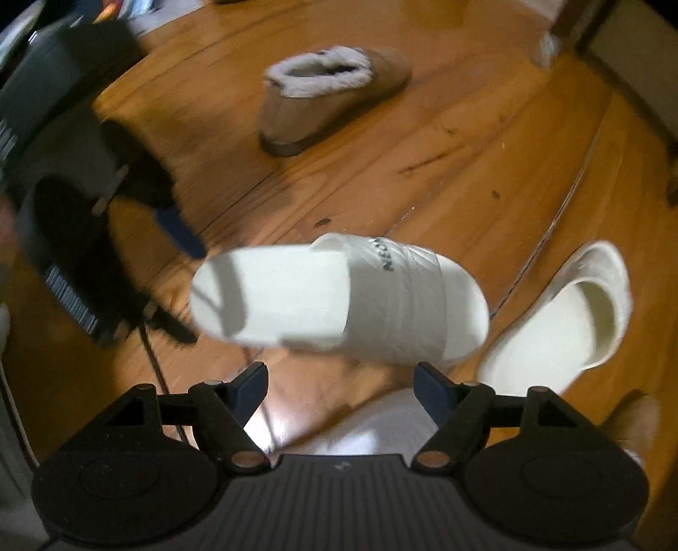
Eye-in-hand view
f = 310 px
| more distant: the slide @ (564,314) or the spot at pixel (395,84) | the spot at pixel (395,84) |
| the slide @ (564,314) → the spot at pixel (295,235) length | 29.2 centimetres |
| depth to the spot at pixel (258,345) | 27.6 centimetres |
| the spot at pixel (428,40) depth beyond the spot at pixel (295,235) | 11.2 centimetres |
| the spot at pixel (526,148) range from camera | 36.8 centimetres |
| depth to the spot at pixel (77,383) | 26.1 centimetres |
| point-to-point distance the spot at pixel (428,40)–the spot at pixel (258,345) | 58.8 centimetres |
